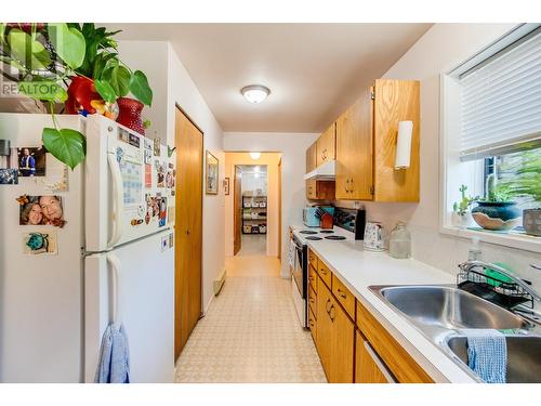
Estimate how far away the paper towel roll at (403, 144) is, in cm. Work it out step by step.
Edges: (405, 120), (402, 168)
Real size: about 29.9 cm
Apparent size = sqrt((405 - 402)^2 + (168 - 120)^2) = 48 px
Focal length: about 240 px
Depth = focal length * real size / apparent size = 240 * 29.9 / 48 = 149.5 cm
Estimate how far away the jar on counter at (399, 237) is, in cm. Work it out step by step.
Edges: (400, 221), (400, 258)
Real size: about 26.6 cm
Apparent size = 258 - 221 = 37 px
Depth = focal length * real size / apparent size = 240 * 26.6 / 37 = 172.5 cm
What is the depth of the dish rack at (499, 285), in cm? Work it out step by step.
Edges: (458, 265), (538, 298)
Real size: about 37.5 cm
Apparent size = sqrt((538 - 458)^2 + (298 - 265)^2) = 87 px
Depth = focal length * real size / apparent size = 240 * 37.5 / 87 = 103.4 cm
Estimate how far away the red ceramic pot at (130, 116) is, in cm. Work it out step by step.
Edges: (119, 98), (143, 134)
Real size: about 22.0 cm
Apparent size = sqrt((143 - 119)^2 + (134 - 98)^2) = 43 px
Depth = focal length * real size / apparent size = 240 * 22.0 / 43 = 122.8 cm
